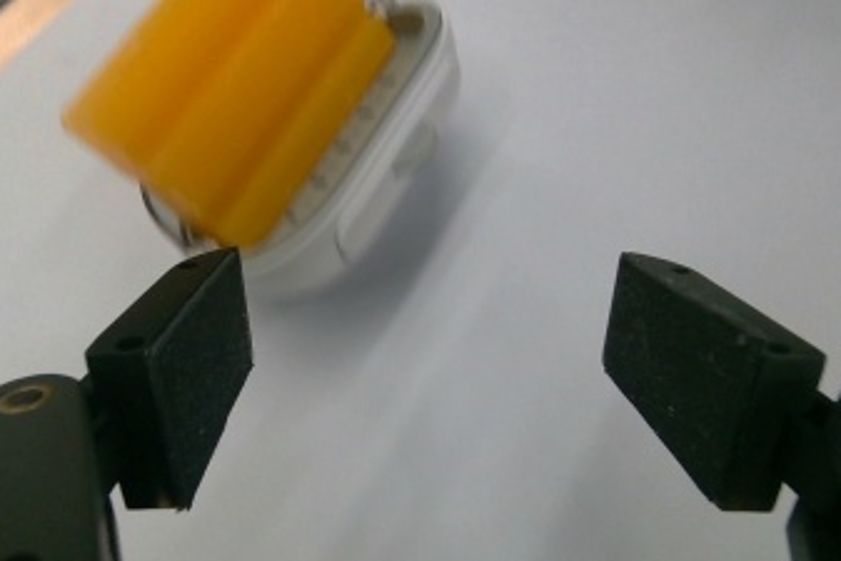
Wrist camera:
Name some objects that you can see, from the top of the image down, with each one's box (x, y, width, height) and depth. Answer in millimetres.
- yellow block: [65, 0, 329, 247]; 173 mm
- white plastic container: [145, 2, 314, 295]; 189 mm

